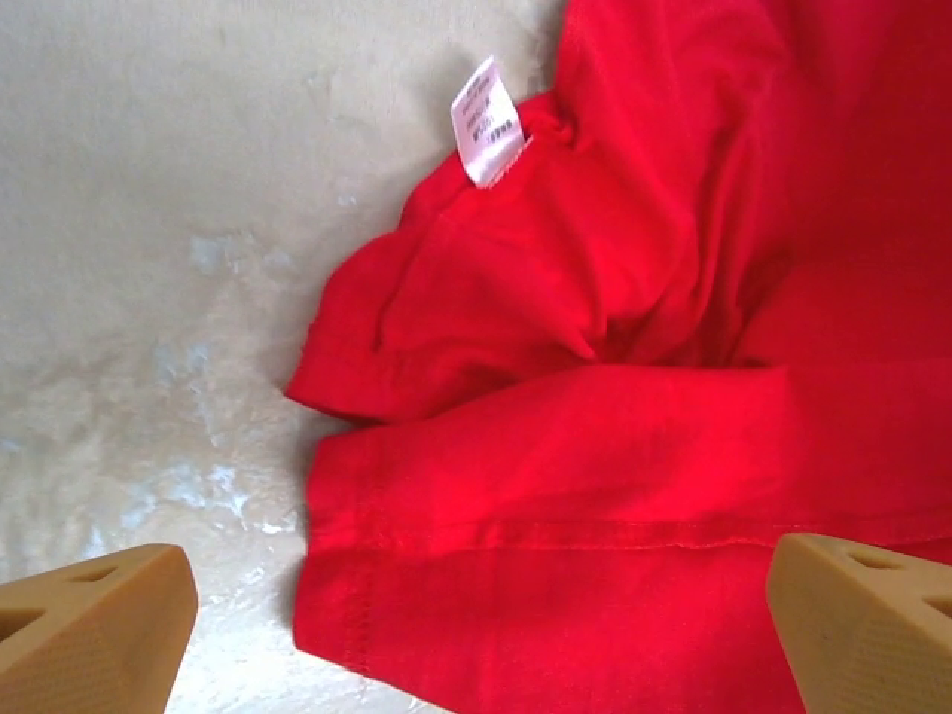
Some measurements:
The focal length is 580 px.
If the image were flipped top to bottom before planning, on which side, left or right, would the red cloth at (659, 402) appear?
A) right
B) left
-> A)
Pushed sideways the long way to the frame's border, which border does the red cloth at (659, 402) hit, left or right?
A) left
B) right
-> A)
